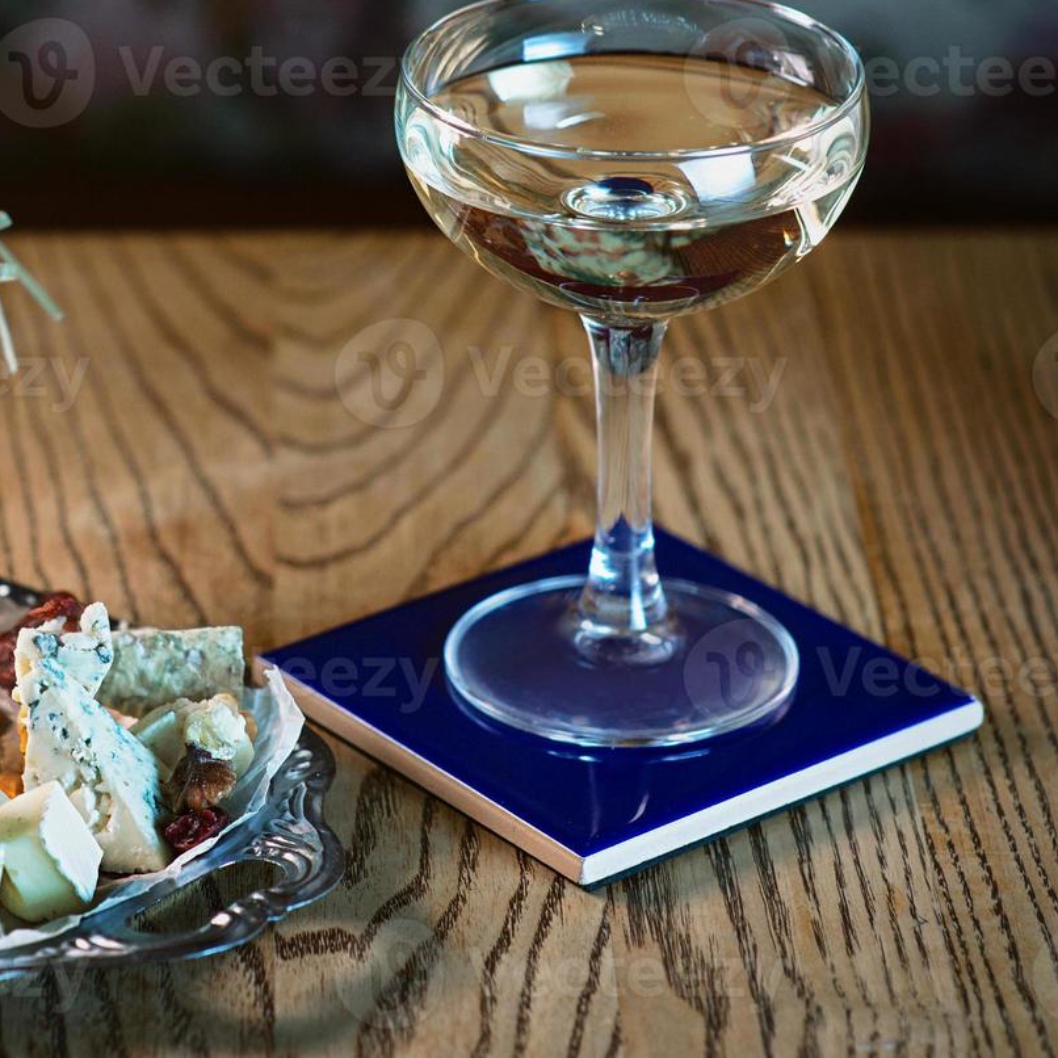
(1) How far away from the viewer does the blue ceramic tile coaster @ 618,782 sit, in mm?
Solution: about 812 mm
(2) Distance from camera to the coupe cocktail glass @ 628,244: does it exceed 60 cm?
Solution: yes
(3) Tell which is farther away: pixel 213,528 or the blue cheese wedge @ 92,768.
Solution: pixel 213,528
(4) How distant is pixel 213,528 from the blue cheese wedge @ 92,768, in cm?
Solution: about 19.9 cm
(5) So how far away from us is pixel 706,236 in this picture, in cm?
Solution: about 79.1 cm
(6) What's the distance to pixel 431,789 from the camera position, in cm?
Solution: about 82.9 cm
